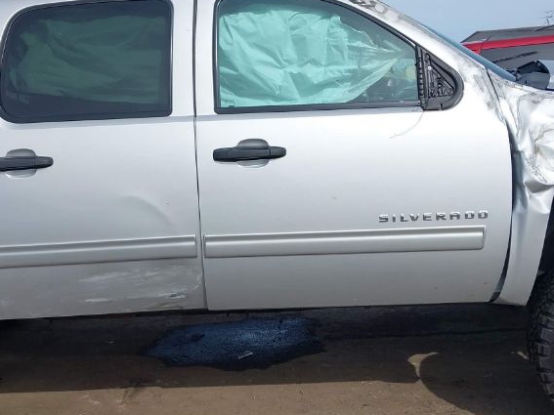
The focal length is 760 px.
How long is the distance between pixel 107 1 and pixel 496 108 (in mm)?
1775

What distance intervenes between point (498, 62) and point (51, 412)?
5.23 metres

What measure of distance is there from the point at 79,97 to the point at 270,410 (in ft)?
5.81

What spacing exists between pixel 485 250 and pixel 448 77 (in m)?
0.75

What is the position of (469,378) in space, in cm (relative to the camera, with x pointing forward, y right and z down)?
(405, 101, 90)

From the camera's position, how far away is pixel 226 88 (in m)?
3.29

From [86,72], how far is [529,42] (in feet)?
24.3

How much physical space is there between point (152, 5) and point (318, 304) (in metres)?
1.54

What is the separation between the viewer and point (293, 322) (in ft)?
16.6

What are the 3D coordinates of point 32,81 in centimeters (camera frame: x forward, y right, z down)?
(335, -110, -57)

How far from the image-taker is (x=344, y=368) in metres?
4.24

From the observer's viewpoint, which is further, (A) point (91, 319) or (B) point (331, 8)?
(A) point (91, 319)

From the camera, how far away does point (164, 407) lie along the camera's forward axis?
3861 mm

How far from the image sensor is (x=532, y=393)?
3.84m

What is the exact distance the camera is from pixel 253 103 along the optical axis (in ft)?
10.8

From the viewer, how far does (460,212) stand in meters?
3.18

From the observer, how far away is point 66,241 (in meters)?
3.23

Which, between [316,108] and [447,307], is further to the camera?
[447,307]

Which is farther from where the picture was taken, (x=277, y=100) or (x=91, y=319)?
(x=91, y=319)

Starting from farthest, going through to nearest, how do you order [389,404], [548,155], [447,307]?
[447,307]
[389,404]
[548,155]

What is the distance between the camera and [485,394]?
3850 mm

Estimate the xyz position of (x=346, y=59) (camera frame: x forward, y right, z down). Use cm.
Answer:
(335, 30, -65)

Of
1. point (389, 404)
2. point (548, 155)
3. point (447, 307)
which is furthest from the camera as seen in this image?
point (447, 307)
